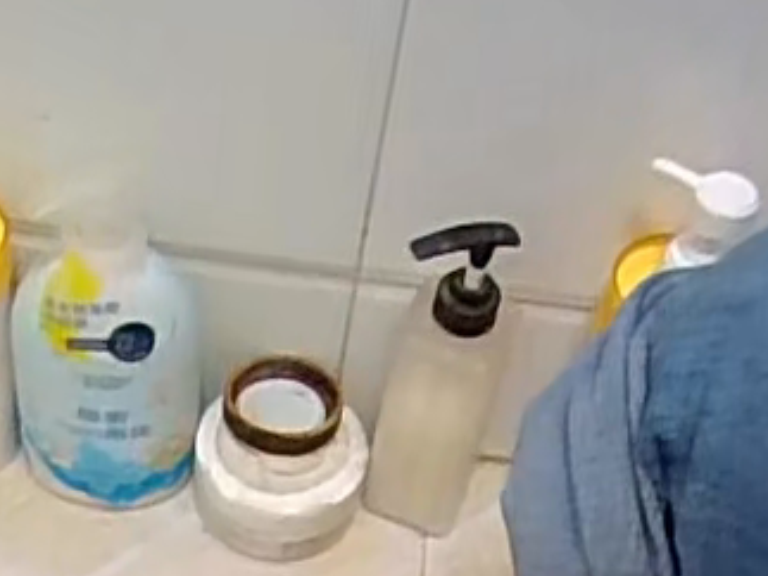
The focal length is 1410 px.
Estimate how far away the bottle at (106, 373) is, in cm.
82.2
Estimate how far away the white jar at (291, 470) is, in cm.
87.0
